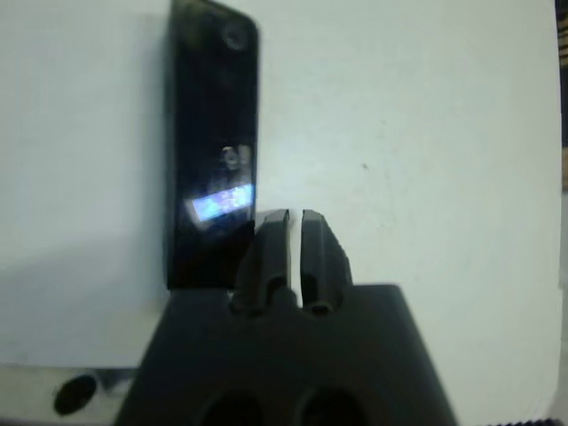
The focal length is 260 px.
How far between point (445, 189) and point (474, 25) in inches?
5.34

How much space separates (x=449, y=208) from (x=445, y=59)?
0.11m

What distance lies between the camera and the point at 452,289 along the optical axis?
21.7 cm

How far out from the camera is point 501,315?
11.02 inches

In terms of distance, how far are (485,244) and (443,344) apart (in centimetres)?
10.1

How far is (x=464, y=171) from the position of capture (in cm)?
21.2

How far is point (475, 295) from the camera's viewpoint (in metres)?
0.24

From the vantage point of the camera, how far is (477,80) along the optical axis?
0.21 metres

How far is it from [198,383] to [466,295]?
253 mm

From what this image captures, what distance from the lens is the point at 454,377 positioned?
0.23m

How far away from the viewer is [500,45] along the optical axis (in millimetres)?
231

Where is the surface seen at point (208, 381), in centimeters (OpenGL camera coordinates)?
(-1.5, -2.7, -4.6)

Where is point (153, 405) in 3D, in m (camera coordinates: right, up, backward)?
(-0.023, -0.029, -0.043)

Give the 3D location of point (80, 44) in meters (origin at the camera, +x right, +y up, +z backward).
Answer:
(-0.067, 0.058, -0.081)

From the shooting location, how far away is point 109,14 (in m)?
0.08

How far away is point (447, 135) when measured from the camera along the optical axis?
0.19 metres

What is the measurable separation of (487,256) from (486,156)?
93 millimetres
